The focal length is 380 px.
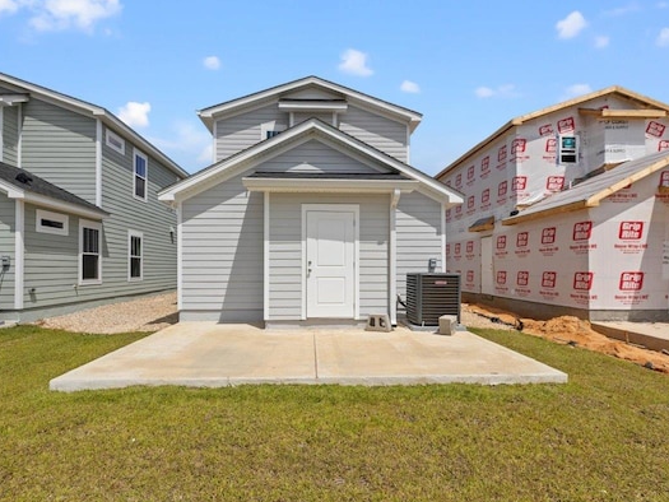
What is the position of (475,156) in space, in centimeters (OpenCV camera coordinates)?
(644, -432, 1732)

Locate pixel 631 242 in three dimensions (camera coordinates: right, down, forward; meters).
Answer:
(7.54, -0.21, 9.62)

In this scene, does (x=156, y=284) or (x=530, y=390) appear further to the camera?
(x=156, y=284)

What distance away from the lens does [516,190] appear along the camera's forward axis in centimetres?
1384

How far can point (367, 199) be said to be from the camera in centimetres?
810

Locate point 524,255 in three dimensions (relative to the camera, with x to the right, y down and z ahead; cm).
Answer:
(631, 15, 1262)

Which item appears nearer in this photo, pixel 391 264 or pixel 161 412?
pixel 161 412

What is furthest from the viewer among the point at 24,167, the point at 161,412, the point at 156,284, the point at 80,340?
the point at 156,284

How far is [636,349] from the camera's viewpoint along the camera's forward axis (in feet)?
23.9

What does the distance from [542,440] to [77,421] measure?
14.0 ft

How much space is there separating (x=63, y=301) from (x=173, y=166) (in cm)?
833

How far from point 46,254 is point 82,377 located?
25.3 ft

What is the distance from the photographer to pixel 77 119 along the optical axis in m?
12.2

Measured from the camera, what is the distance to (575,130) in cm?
1440

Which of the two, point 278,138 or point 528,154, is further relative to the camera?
point 528,154

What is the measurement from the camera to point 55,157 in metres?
12.3

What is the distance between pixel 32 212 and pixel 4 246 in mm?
1076

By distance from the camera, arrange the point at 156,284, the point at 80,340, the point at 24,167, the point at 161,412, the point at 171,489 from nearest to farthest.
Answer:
the point at 171,489 < the point at 161,412 < the point at 80,340 < the point at 24,167 < the point at 156,284

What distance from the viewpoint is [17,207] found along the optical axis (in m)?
9.44

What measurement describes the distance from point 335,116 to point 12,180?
8.80 metres

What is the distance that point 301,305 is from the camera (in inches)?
309

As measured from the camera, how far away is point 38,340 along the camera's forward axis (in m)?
7.59

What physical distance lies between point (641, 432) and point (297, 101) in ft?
38.0
